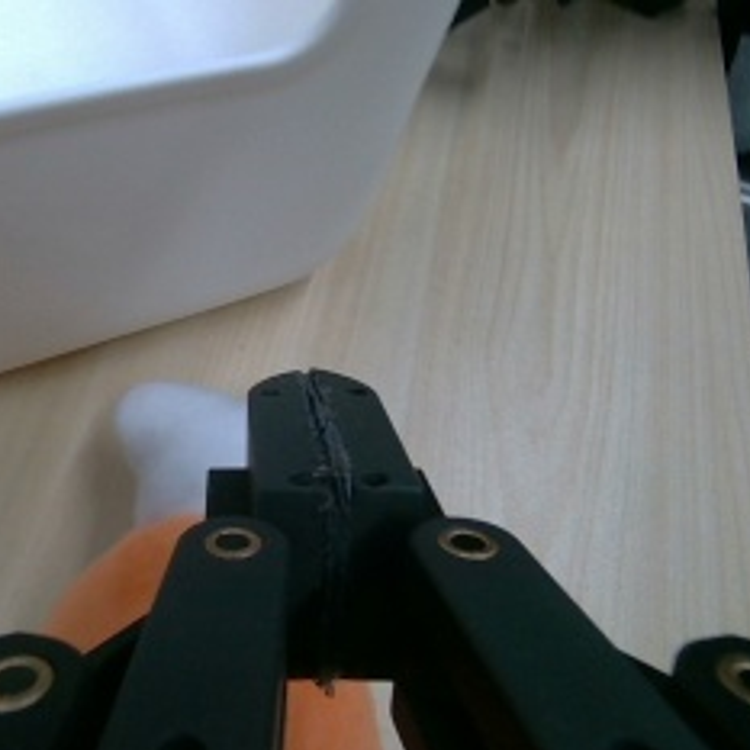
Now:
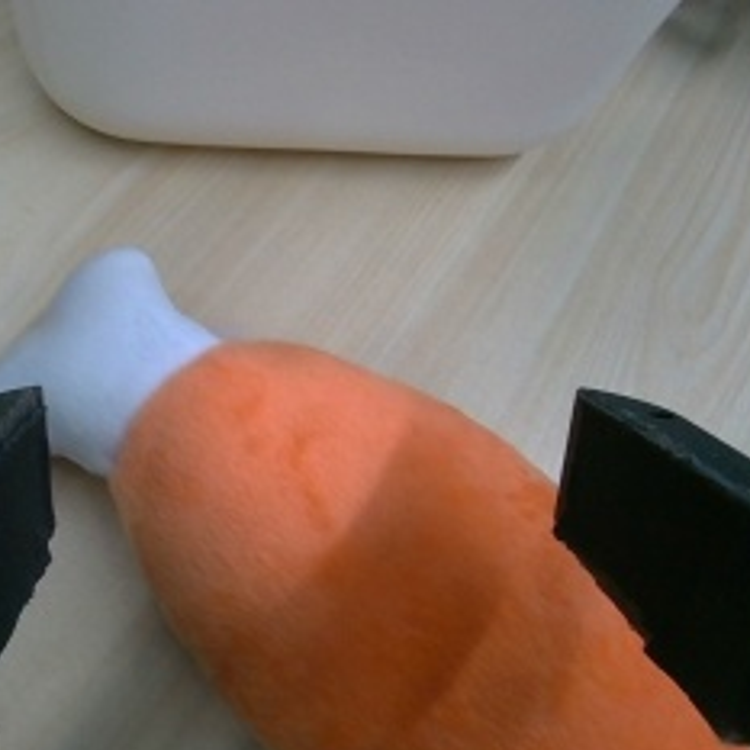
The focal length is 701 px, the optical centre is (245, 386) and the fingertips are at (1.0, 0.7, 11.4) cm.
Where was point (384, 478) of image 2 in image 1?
out of view
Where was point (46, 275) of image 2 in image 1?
out of view
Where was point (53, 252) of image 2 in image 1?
out of view
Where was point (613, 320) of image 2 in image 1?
[457, 421]
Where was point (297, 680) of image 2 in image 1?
out of view
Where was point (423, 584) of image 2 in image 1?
out of view
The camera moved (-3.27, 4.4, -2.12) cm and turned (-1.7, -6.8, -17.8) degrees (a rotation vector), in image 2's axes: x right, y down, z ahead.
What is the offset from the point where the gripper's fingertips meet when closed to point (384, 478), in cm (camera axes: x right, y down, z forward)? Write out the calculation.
Match in image 1: out of view, so can't triangulate
Estimated depth ≈ 12.1 cm
Right of the camera = (x - centre x) × depth / focal length = (384 - 245) × 12.1 / 701 = 2.4 cm
Down from the camera = (y - centre y) × depth / focal length = (478 - 386) × 12.1 / 701 = 1.6 cm
From the fingertips = (right, down, depth) - fingertips = (2.4, 1.6, 12.1) - (1.0, 0.7, 11.4) = (1.4, 0.9, 0.7) cm
If I closed now, would that point be between the fingertips? maybe
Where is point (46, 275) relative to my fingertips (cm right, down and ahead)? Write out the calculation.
Match in image 1: out of view, so can't triangulate
Estimated depth ≈ 18.1 cm
Right of the camera = (x - centre x) × depth / focal length = (46 - 245) × 18.1 / 701 = -5.1 cm
Down from the camera = (y - centre y) × depth / focal length = (275 - 386) × 18.1 / 701 = -2.9 cm
From the fingertips = (right, down, depth) - fingertips = (-5.1, -2.9, 18.1) - (1.0, 0.7, 11.4) = (-6.1, -3.6, 6.7) cm
If I closed now, would that point be between the fingertips? no
